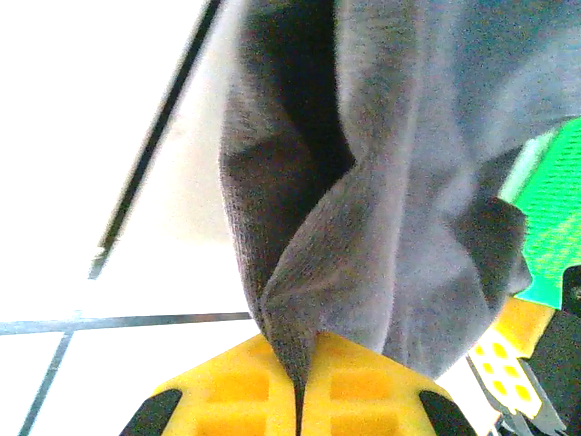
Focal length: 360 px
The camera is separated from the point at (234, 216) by 93 mm.
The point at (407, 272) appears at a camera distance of 193 mm.
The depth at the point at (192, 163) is 94 mm.
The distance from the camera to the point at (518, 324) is 189 mm.
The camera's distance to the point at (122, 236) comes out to 89 mm.
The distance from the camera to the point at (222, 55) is 86 mm.
